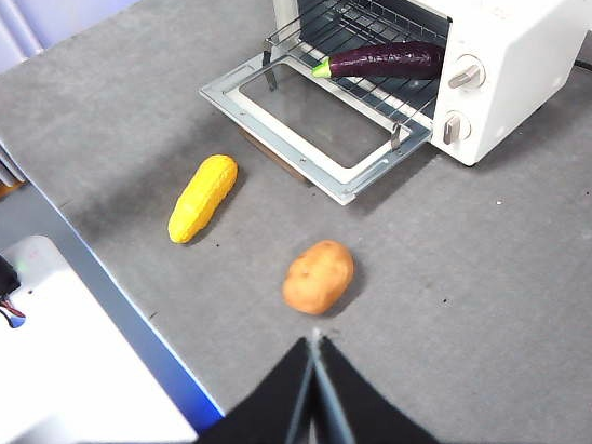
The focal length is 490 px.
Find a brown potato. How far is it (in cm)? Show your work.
Pixel: (318, 278)
Edges: (292, 307), (344, 246)
Apparent span = √((344 - 292)² + (307 - 246)²) = 80 px
Actual span ≈ 8.7 cm
Depth = focal length · actual span / apparent span = 490 · 8.7 / 80 = 53.3 cm
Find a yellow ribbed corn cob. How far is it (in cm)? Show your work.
Pixel: (214, 179)
Edges: (172, 241), (228, 157)
Apparent span = √((228 - 172)² + (241 - 157)²) = 101 px
Actual span ≈ 12.8 cm
Depth = focal length · actual span / apparent span = 490 · 12.8 / 101 = 62.1 cm
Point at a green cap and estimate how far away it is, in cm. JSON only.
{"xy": [322, 71], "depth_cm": 61.5}
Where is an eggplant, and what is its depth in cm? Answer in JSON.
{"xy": [418, 61], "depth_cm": 56.9}
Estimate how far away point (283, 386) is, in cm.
9.9
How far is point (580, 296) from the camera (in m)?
0.53
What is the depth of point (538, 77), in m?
0.57
